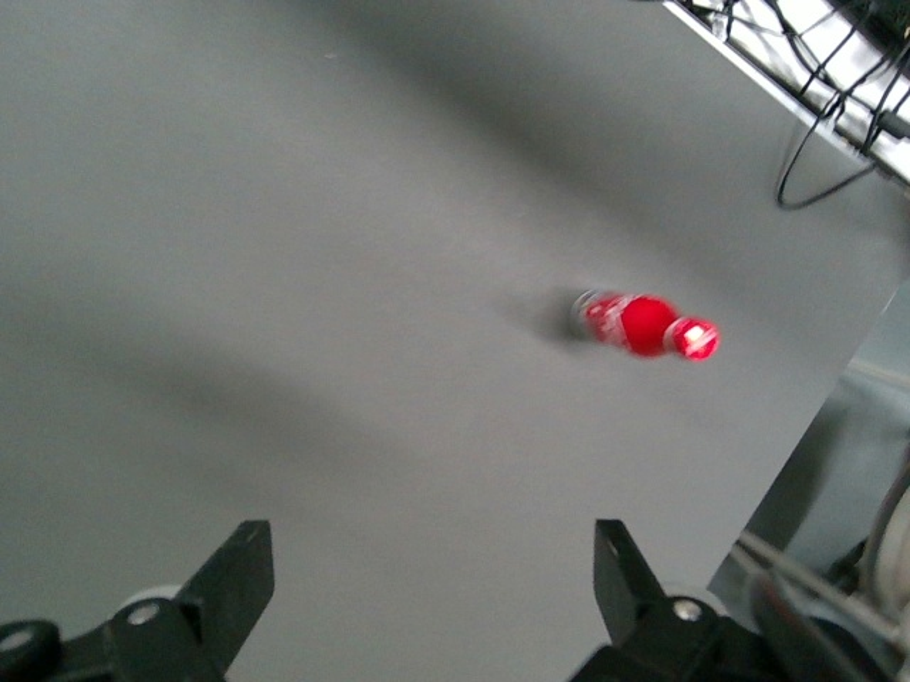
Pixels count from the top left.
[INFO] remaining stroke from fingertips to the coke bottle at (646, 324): 0.265 meters
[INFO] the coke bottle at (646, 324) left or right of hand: Right
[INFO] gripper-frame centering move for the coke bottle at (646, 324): Right: 0.147 meters and up: 0.033 meters
